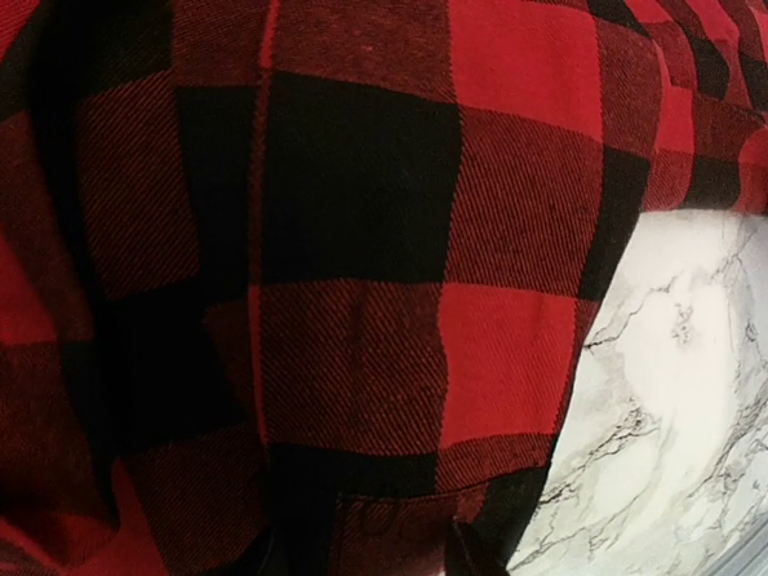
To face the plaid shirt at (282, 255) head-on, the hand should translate 1.5 centimetres to the left and 6.6 centimetres up.
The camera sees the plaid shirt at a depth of 7.5 centimetres.
